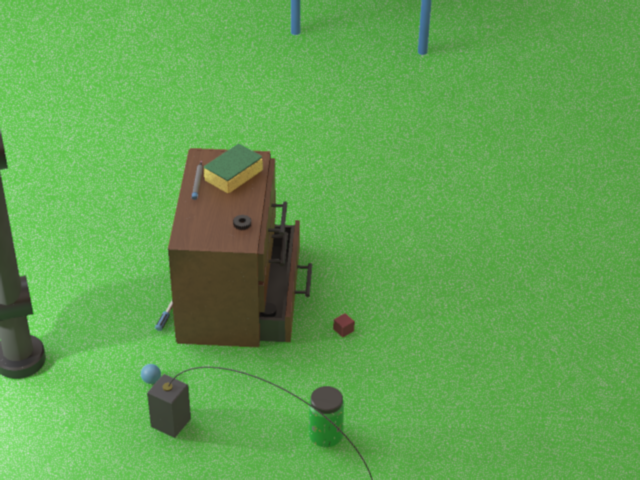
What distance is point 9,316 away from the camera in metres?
2.674

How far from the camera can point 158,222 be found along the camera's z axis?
10.404 feet

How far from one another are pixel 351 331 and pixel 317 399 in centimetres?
33.0

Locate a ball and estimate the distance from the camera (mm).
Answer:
(150, 373), 2746 mm

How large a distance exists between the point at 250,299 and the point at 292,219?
466 millimetres

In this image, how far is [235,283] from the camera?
2.734 metres

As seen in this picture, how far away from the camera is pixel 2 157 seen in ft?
7.460

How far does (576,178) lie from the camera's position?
3.323m

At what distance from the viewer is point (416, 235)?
314.8 cm

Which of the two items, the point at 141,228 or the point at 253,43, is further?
the point at 253,43

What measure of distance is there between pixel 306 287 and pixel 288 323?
13.6 centimetres

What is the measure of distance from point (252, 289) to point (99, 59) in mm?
1239

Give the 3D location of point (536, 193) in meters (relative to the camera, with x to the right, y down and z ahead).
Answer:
(0.545, -0.117, 3.275)

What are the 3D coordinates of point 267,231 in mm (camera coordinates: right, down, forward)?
(-112, -18, 2784)

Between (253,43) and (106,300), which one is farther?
(253,43)

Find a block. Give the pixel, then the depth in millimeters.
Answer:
(343, 325), 2866 millimeters

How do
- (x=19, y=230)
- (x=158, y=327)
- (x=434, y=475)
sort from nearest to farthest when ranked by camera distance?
(x=434, y=475), (x=158, y=327), (x=19, y=230)

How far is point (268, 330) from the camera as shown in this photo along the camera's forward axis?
284.1cm

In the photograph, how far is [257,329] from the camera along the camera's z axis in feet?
9.258
